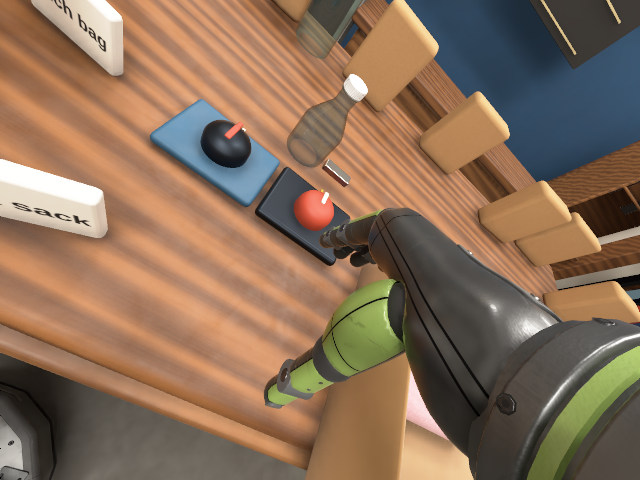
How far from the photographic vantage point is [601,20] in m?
1.678

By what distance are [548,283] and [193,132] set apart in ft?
4.867

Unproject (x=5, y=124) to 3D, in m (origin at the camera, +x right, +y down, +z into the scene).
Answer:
(-0.356, -0.131, 0.294)

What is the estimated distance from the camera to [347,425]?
0.331 m

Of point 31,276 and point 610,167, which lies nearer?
point 31,276

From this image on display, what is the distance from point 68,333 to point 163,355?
0.090 metres

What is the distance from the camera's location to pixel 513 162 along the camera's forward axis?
1.825m

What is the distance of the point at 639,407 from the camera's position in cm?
4.1

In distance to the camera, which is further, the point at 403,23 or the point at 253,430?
the point at 403,23

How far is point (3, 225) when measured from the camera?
0.262m

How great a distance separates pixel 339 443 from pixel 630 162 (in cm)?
288.8

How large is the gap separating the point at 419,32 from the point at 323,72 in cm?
26.0

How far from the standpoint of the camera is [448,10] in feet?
7.044

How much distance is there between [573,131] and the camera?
98.05 inches

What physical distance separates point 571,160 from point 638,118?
0.511m

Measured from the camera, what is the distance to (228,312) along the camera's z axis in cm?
35.2

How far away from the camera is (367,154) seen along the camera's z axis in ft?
2.323

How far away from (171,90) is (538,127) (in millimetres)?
3316

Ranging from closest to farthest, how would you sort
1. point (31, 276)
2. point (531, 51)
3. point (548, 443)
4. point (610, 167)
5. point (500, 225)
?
point (548, 443)
point (31, 276)
point (500, 225)
point (610, 167)
point (531, 51)

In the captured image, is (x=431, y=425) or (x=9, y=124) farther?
(x=431, y=425)

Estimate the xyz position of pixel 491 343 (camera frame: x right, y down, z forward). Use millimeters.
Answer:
(42, 25, 64)

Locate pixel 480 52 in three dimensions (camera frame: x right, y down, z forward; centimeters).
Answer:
(141.0, -164.7, 227.8)

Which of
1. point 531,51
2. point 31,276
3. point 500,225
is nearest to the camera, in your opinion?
point 31,276
